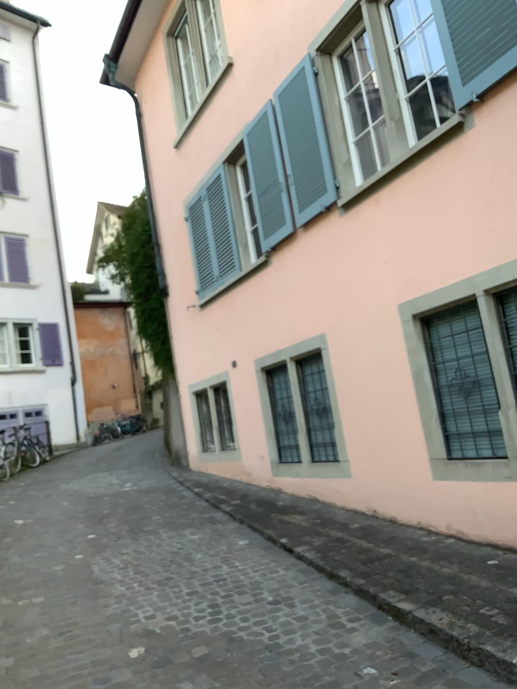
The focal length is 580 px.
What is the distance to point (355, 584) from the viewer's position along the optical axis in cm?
374

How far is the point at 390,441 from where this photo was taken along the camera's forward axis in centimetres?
495

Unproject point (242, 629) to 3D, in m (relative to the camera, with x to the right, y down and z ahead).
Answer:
(-0.10, 1.66, 3.35)

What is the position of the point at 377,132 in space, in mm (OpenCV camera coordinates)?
(977, -1753, 4832)

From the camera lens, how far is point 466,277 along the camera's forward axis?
4066mm

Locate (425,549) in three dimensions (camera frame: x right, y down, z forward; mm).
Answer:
(1158, 1442, 4055)

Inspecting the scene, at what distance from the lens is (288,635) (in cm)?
323

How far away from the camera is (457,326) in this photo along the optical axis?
14.1ft

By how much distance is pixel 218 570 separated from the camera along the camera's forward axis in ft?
14.2

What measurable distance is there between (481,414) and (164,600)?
253 centimetres

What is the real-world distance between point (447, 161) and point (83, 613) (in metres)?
3.94

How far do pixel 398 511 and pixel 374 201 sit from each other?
8.58ft

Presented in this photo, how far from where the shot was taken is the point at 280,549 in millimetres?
4715

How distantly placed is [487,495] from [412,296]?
1.55 m

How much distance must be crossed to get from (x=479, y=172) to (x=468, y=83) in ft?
1.93

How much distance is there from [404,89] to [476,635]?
379cm

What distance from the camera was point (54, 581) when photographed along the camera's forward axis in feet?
14.4

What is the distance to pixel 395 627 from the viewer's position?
3.17 metres
